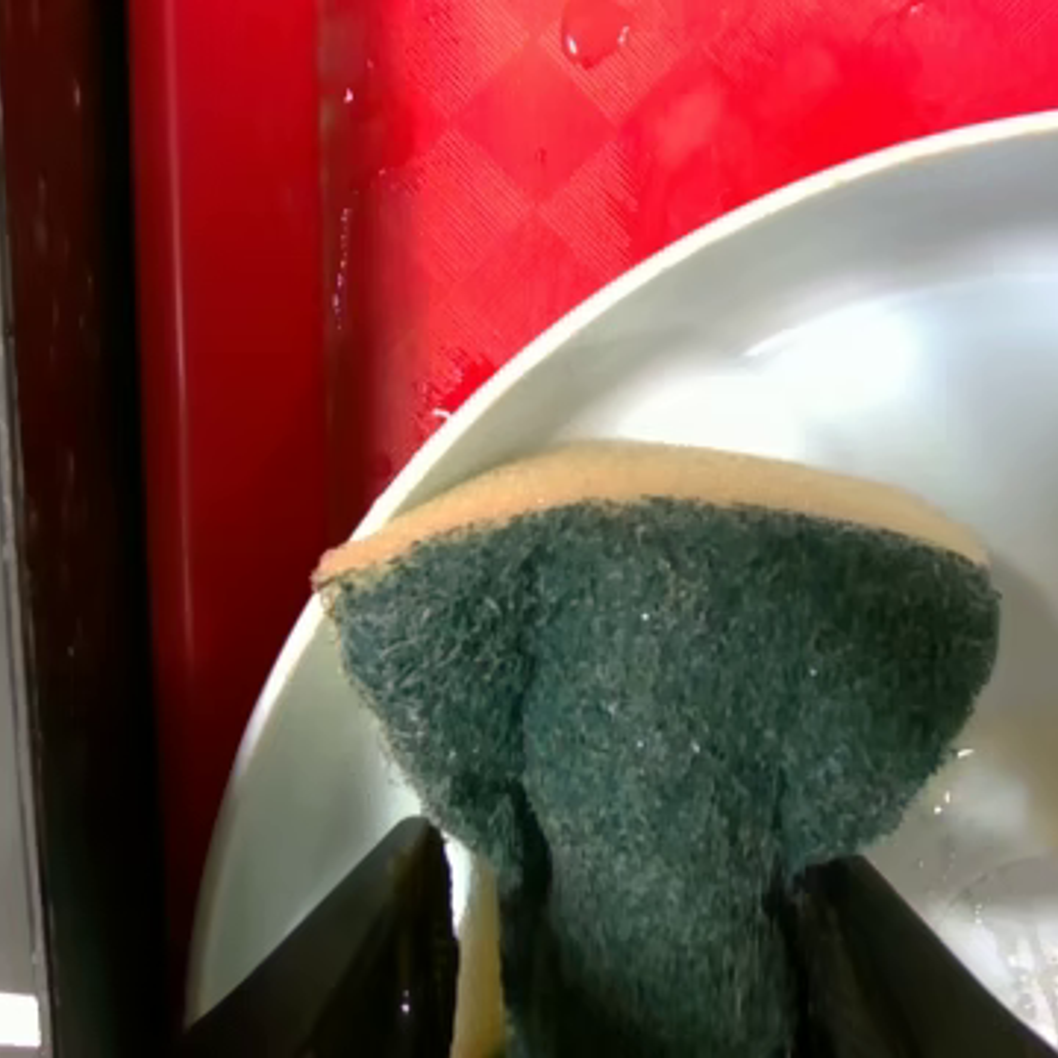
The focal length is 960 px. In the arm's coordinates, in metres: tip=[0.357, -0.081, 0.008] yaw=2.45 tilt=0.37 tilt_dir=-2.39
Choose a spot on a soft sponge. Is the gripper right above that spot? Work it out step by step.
Soft sponge: pixel (662, 677)
Where the gripper would land: (609, 869)
Error right in the picture ≈ 0.004 m
Error up in the picture ≈ 0.022 m
Picture right, in the arm's axes = (cos(yaw), sin(yaw)) = (cos(2.45), sin(2.45)) = (-0.770, 0.638)
Picture up, in the arm's axes = (-sin(yaw), cos(yaw)) = (-0.638, -0.770)
Move = error right × picture right + error up × picture up = 0.004 × (-0.770, 0.638) + 0.022 × (-0.638, -0.770) = (-0.017, -0.014) m
Target = tip + move = (0.357, -0.081) + (-0.017, -0.014) = (0.340, -0.095) m
Length of the move = √((-0.017)² + (-0.014)²) = 0.022 m
Lined up (within 0.02 m)? 0.022 ≥ 0.02, so no
